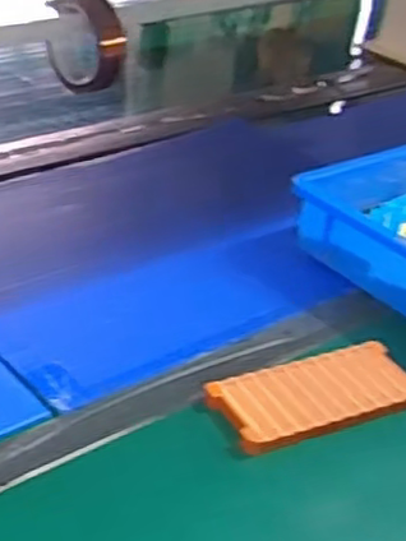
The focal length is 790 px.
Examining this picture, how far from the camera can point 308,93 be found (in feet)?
4.31

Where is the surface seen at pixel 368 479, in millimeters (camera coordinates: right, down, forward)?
(127, 162, 613)

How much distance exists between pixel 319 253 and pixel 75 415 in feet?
1.16

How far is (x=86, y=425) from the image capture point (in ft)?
1.95

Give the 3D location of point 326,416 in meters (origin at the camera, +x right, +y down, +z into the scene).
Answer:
(0.097, 0.118, 0.638)

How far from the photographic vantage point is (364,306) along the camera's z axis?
2.639 feet

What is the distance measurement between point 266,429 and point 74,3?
1.702ft

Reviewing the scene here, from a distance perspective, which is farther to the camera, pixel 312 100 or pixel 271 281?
pixel 312 100

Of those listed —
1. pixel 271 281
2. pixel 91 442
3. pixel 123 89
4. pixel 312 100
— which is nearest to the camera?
pixel 91 442

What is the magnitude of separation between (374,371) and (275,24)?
2338 millimetres

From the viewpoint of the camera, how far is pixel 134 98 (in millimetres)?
1737

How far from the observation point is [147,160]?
3.637 ft

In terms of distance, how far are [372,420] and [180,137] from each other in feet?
2.07

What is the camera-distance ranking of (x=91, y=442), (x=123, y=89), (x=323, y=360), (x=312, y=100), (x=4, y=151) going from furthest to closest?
(x=123, y=89) → (x=312, y=100) → (x=4, y=151) → (x=323, y=360) → (x=91, y=442)

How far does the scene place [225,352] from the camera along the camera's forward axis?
2.306 ft

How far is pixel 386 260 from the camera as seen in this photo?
2.586 feet

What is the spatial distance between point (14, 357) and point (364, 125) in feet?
2.65

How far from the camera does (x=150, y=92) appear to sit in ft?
5.82

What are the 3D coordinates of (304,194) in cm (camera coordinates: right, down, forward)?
(10.2, -7.5, 85.3)

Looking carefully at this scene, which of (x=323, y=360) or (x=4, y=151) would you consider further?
(x=4, y=151)

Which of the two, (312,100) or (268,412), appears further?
(312,100)

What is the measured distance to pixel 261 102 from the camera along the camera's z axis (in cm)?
134.3

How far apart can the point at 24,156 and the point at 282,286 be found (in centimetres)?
38.9
